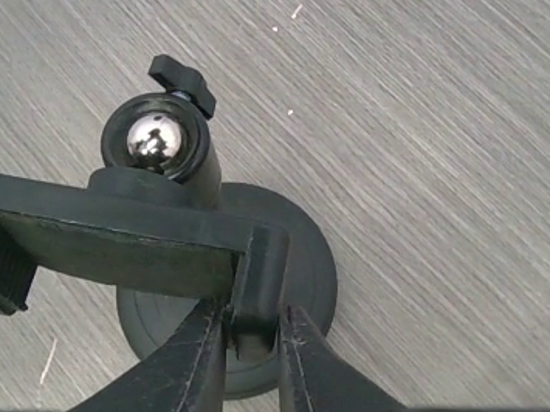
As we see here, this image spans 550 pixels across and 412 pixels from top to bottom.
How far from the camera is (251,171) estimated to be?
337 mm

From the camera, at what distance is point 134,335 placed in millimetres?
296

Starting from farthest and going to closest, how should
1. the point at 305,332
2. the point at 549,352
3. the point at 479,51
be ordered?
the point at 479,51 → the point at 549,352 → the point at 305,332

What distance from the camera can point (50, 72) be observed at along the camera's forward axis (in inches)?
14.25

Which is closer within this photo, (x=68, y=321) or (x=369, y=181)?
(x=68, y=321)

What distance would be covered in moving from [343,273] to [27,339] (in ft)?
0.551

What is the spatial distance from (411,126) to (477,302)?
4.09 inches

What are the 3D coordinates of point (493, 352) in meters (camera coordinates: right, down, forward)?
(0.109, 0.073, 0.300)

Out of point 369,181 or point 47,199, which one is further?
point 369,181

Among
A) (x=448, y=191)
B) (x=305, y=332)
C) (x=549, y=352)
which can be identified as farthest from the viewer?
(x=448, y=191)

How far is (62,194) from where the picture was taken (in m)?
0.128

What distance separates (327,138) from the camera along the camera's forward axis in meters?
0.343

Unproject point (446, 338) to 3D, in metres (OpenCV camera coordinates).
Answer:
(0.087, 0.067, 0.303)

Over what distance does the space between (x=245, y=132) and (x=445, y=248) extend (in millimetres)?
126

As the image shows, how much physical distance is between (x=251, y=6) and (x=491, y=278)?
0.210m

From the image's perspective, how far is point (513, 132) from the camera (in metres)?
0.341

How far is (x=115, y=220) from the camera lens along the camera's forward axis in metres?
0.125

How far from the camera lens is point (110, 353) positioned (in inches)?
11.96

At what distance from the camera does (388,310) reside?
309 mm

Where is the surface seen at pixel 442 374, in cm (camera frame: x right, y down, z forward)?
(8.3, 8.4, 29.7)

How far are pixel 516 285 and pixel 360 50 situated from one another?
0.523 feet

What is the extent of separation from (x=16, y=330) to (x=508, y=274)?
0.258 meters

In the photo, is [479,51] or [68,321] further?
[479,51]
